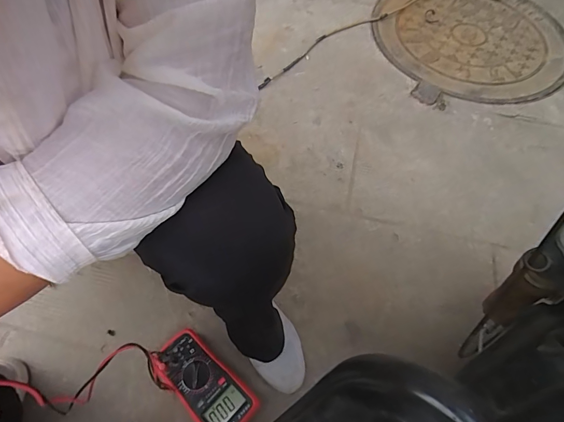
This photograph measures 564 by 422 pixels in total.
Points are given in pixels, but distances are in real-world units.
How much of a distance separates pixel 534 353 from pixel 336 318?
0.370m

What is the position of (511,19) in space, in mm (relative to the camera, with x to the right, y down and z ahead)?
(763, -636, 1244)

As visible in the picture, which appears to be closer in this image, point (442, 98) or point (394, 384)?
point (394, 384)

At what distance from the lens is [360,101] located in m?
0.988

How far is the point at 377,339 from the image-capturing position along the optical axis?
0.666m

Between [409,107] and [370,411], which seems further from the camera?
[409,107]

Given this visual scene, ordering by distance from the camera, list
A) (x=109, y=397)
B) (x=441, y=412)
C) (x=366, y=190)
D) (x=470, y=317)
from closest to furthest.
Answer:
1. (x=441, y=412)
2. (x=109, y=397)
3. (x=470, y=317)
4. (x=366, y=190)

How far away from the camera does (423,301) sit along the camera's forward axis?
71.8cm

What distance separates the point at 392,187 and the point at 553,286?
0.514m

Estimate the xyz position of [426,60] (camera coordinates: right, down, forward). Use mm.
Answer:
(425, -441, 1086)

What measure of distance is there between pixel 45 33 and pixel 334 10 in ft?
3.971

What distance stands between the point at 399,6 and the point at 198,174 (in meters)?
1.279

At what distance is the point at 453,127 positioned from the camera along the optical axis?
0.981m

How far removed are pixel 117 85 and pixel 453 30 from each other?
1.279 meters

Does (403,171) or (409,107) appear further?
(409,107)

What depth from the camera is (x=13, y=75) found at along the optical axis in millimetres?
172

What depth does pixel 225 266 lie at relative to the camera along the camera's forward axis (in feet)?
1.120

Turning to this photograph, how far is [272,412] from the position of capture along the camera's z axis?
60.4 centimetres

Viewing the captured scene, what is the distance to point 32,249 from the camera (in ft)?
0.592

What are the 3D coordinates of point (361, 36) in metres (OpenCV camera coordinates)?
(0.243, -0.539, 1.136)

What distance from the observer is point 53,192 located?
7.39 inches

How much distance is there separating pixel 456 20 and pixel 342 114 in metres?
0.587

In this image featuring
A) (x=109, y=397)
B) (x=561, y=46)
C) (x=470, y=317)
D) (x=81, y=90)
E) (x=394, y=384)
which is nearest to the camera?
(x=81, y=90)
